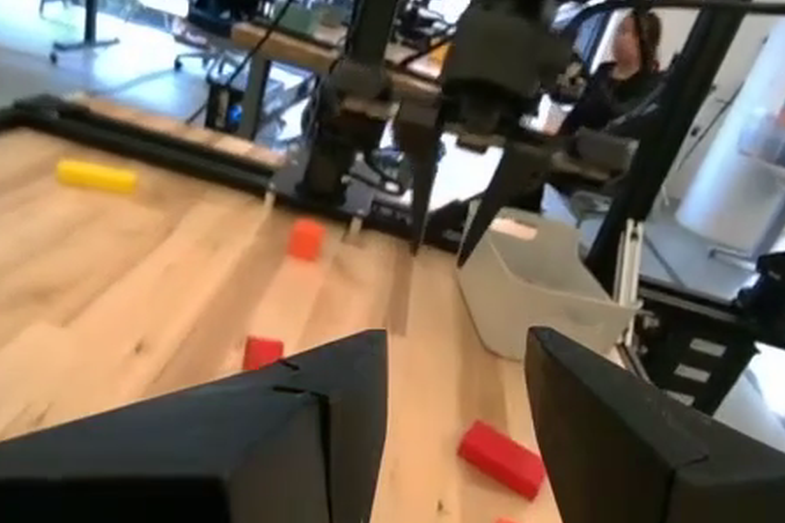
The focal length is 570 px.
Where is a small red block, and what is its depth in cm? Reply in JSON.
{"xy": [491, 451], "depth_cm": 40.1}
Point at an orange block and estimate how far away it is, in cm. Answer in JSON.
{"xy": [307, 233], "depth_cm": 59.7}
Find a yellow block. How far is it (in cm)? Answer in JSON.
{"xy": [80, 173], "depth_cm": 59.4}
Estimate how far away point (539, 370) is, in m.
0.096
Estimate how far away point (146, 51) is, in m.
4.316
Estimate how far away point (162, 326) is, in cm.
43.8
